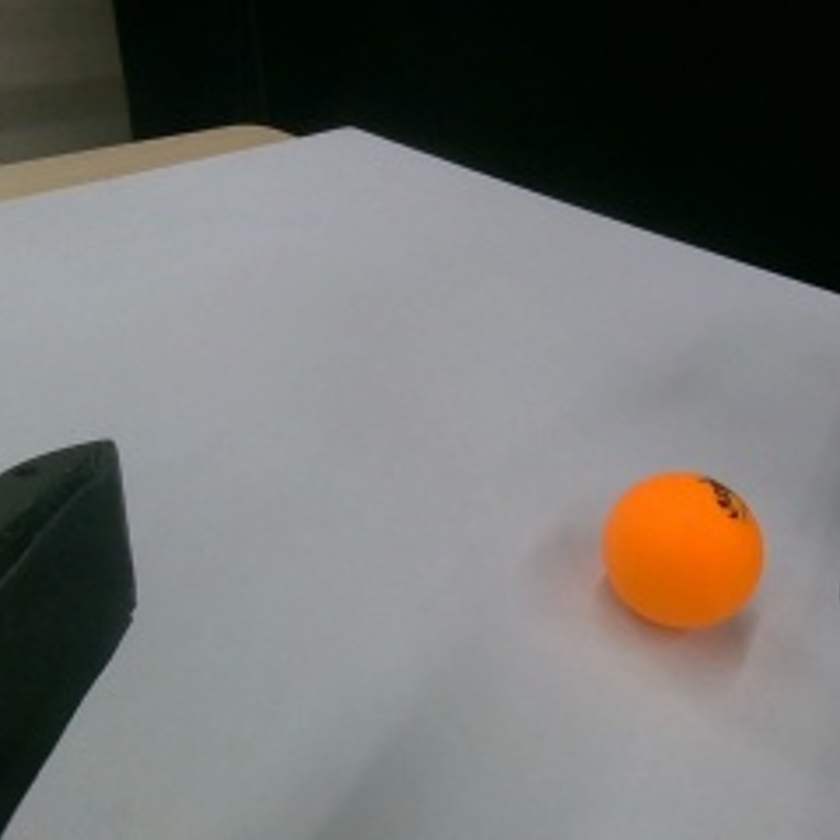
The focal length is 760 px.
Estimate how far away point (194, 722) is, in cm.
16.5
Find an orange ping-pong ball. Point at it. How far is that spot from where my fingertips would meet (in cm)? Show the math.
Where the fingertips would meet: pixel (474, 470), depth ~ 11.4 cm
Orange ping-pong ball: pixel (684, 544), depth ~ 18.1 cm
Forward = object depth - fingertip depth = 18.1 - 11.4 = 6.7 cm
Right of the fingertips ~ 5.6 cm
Down from the fingertips ~ 2.2 cm
Distance = sqrt(forward**2 + right**2 + down**2) = sqrt(6.7**2 + 5.6**2 + 2.2**2) = 9.0 cm
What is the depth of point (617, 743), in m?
0.175
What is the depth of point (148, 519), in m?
0.214
